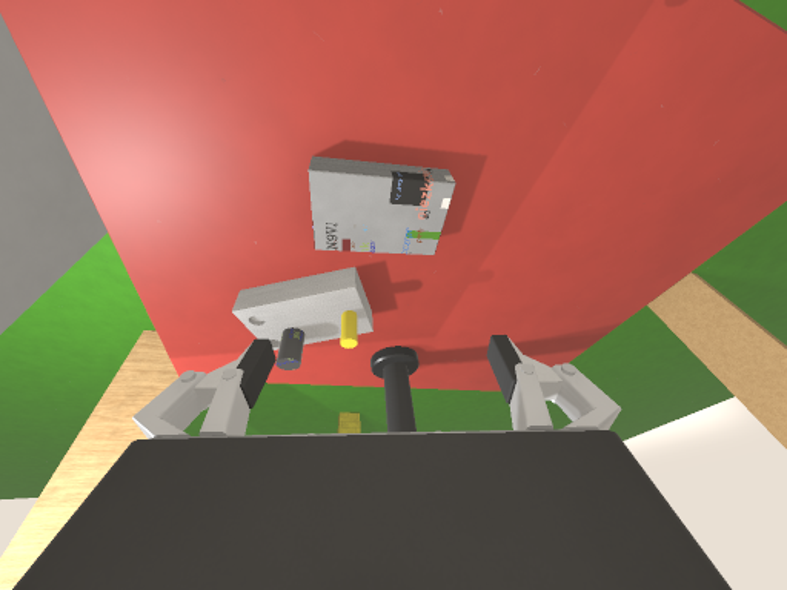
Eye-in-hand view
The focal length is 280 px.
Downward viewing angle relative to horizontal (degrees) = 43
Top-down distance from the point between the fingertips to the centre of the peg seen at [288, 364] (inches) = 10
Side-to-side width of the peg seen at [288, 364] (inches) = 1
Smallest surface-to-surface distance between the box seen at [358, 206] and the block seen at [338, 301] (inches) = 2
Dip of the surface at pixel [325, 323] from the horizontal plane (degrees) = 0
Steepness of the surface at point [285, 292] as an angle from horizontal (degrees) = 89
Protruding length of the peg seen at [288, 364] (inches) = 2
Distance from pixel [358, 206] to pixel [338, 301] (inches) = 5
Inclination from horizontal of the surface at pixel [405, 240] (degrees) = 0
